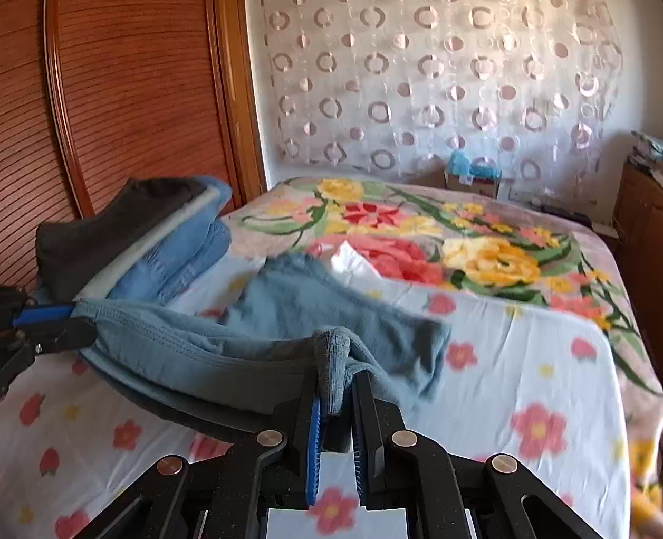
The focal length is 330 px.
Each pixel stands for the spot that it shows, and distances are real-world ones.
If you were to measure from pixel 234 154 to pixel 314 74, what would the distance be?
104.2 cm

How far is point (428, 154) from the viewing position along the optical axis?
1973 millimetres

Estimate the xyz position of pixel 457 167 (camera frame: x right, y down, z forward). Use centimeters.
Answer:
(73.5, -61.4, 185.3)

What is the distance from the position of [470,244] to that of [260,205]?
2.603 ft

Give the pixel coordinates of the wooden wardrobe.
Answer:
(74,65)

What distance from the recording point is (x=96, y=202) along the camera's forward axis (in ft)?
2.531

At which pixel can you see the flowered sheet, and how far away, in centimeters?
(522, 371), 29.2 centimeters

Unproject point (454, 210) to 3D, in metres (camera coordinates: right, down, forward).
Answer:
(0.477, -0.237, 1.255)

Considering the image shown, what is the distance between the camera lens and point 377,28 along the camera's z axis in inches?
64.62

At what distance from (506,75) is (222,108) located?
153.3 cm

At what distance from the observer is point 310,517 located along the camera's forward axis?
0.653 feet

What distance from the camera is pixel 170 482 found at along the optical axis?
5.8 centimetres

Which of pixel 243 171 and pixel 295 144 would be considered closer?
pixel 243 171

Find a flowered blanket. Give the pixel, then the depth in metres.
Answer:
(443, 239), 1.057 metres

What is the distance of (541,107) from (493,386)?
6.373 ft

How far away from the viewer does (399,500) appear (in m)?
0.064

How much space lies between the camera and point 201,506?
2.35 inches

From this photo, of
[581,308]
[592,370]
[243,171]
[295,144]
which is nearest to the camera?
[592,370]

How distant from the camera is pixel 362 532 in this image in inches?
7.30

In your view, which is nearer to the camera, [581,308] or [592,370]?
[592,370]
